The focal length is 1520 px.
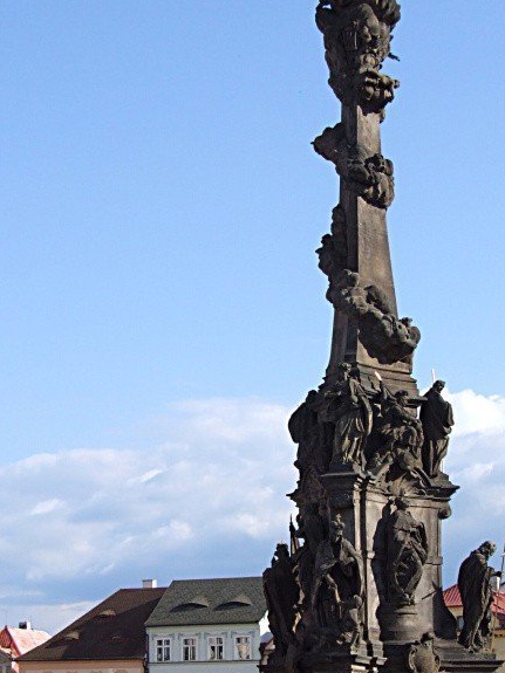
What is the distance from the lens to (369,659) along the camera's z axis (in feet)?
77.8

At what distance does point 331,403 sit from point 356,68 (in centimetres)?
668

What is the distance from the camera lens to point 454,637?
25090mm

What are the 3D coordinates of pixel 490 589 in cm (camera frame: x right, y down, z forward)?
(399, 425, 2525)

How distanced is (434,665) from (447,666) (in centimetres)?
40

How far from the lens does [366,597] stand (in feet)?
79.1

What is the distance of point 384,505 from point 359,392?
1.91m

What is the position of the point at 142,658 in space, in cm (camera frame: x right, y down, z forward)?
(-527, 1538, 7222)

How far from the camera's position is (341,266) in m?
27.1

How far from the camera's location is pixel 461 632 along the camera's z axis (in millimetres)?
25013

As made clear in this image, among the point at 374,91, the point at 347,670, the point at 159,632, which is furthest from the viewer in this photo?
the point at 159,632

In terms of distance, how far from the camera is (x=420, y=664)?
2409cm

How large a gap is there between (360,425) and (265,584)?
3.30 meters

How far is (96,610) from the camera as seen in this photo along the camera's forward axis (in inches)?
3046

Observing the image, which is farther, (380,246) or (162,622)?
(162,622)

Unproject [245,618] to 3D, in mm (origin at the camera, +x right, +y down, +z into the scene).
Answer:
(-342, 13290, 71127)

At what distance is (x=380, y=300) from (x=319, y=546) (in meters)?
4.77

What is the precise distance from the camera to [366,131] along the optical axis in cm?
2783

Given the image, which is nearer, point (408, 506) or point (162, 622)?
point (408, 506)

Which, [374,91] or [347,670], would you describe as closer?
[347,670]

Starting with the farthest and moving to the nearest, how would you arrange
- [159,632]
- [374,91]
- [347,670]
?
[159,632]
[374,91]
[347,670]

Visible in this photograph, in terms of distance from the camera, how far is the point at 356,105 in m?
27.9

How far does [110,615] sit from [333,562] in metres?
54.4
